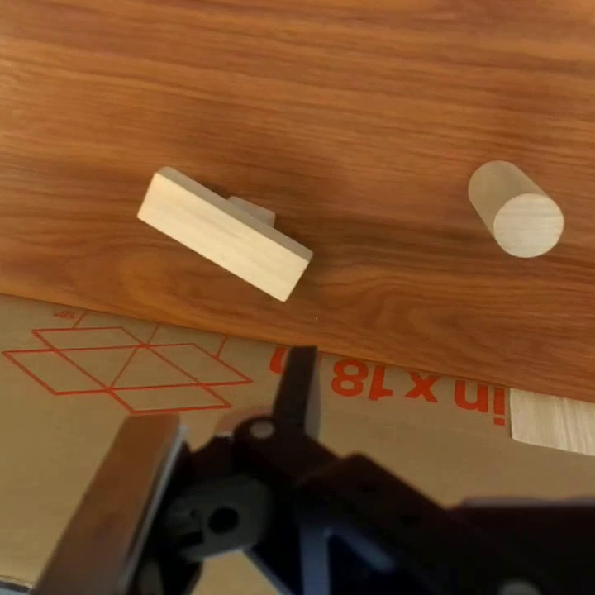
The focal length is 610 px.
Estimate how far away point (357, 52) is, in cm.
31.0
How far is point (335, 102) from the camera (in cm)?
32.3
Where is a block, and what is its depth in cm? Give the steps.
Position in the image: (186, 209)
Edges: (148, 189), (300, 276)
Size in pixels = √((300 − 148)² + (276 − 189)²) = 175 px
True size ≈ 9.0 cm
Distance from the camera = focal length × true size ÷ size in pixels = 610 × 9.0 ÷ 175 = 31.4 cm
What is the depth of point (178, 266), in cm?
38.2
